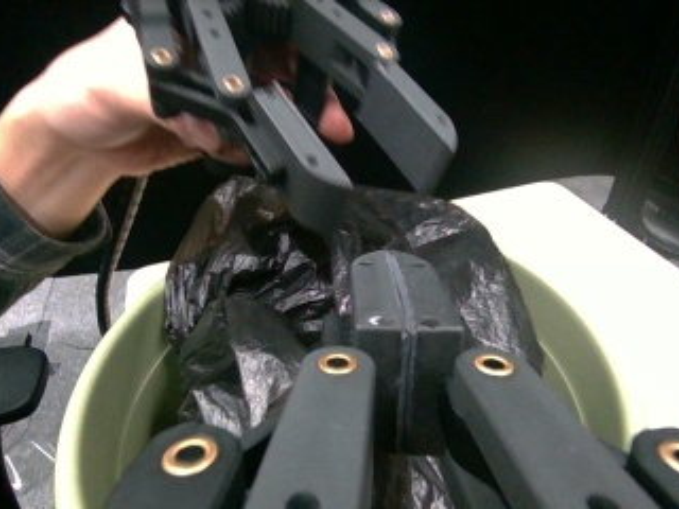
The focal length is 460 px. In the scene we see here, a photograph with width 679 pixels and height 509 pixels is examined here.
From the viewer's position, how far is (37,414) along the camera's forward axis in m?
1.208

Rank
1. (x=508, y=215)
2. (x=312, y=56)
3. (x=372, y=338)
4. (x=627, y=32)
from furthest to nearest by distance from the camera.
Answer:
(x=627, y=32), (x=508, y=215), (x=312, y=56), (x=372, y=338)

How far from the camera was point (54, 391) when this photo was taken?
1.262m

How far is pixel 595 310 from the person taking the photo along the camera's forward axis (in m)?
0.466

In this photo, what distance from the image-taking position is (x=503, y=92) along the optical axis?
1.317m

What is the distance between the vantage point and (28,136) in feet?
0.694

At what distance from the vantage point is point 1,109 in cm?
102.4

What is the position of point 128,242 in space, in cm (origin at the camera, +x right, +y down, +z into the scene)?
(-59.9, -3.3, 130.4)

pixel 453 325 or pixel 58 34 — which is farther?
pixel 58 34

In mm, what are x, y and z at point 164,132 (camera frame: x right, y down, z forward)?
(-85, -59, 223)

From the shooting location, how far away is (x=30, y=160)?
220mm

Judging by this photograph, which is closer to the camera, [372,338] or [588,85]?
[372,338]

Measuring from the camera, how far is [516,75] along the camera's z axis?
1296mm

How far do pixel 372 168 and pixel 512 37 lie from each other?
1.669 ft

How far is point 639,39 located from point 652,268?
1.163m

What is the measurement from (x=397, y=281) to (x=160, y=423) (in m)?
0.174

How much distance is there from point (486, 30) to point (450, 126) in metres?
1.242

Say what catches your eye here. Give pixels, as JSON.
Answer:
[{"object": "black bag", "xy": [242, 287]}]
